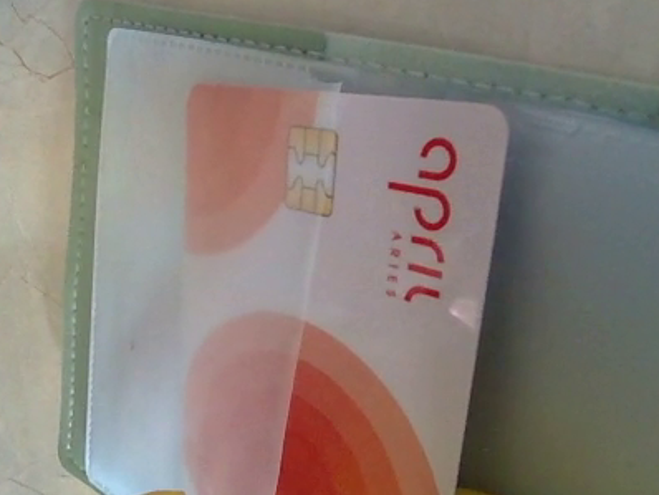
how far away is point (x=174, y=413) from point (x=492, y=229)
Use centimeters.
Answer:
7.1 centimeters
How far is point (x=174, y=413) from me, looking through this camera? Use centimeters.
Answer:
11.6 centimeters
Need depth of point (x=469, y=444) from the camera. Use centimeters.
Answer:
9.5 centimeters
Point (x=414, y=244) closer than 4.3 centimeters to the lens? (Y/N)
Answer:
N
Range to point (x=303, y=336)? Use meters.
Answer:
0.091 meters
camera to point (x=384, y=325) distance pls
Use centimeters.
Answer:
8.2 centimeters
